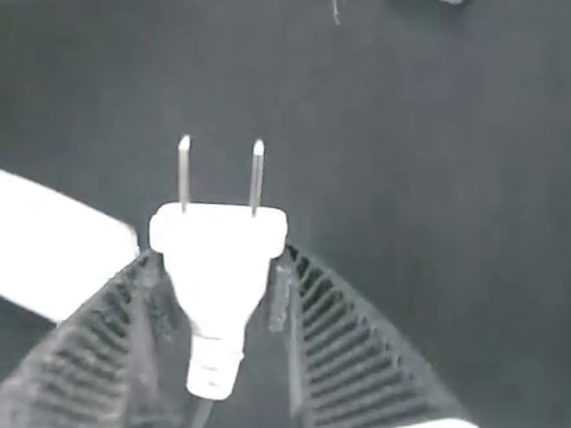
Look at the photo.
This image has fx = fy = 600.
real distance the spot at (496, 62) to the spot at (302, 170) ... 8.1 cm.
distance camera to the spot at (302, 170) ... 20.2 cm.
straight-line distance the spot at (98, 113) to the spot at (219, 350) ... 10.8 cm.
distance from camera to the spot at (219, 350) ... 11.6 cm.
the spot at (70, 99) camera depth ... 19.1 cm.
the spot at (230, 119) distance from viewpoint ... 19.9 cm.
